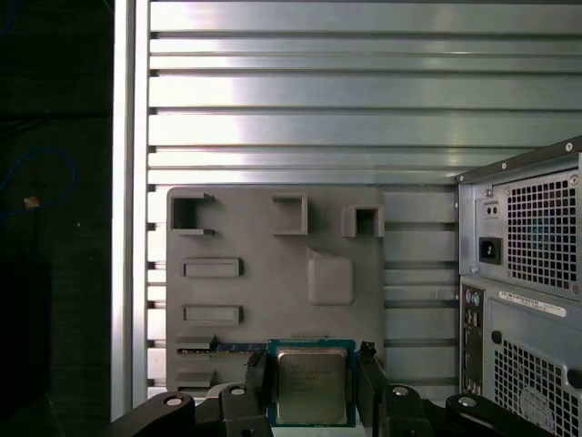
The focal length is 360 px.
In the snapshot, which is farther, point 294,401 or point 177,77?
point 177,77

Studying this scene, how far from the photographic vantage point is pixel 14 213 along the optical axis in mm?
1227

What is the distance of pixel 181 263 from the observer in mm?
353

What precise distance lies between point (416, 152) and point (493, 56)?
0.130 meters

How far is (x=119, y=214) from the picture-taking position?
0.368m

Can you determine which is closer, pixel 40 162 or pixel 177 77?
pixel 177 77

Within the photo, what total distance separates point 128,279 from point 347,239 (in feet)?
0.755

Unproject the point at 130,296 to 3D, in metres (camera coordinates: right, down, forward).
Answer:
(-0.167, 0.076, 0.377)

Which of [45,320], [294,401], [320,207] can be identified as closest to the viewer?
[294,401]

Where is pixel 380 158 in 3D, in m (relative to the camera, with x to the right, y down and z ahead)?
(0.094, -0.067, 0.373)

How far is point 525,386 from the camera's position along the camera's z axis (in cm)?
26.2

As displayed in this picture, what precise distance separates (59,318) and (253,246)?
117.2 cm

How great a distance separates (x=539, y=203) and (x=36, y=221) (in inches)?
56.24

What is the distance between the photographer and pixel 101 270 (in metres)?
1.223

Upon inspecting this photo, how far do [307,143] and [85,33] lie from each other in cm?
127.1

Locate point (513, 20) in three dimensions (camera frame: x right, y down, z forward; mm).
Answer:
(234, -213, 373)

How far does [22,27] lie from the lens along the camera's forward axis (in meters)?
1.243

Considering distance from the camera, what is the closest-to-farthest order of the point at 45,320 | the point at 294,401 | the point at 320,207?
the point at 294,401 < the point at 320,207 < the point at 45,320

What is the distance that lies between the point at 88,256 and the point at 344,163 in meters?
1.144

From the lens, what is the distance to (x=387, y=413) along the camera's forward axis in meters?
0.096

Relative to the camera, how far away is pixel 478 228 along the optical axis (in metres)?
0.350

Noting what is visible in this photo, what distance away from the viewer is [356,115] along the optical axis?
374 millimetres

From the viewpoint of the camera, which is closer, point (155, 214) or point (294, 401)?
point (294, 401)
